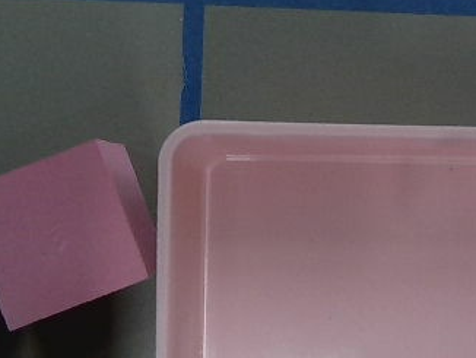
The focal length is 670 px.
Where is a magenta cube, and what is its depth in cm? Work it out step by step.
Pixel: (63, 230)
Endpoints: (37, 162), (90, 300)
Size in pixels = √((90 - 37)² + (300 - 162)²) = 148 px
Physical size ≈ 5.9 cm
Depth = focal length × physical size / size in pixels = 670 × 5.9 / 148 = 26.7 cm
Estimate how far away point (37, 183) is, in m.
0.270
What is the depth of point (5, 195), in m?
0.270
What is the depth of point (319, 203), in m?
0.331
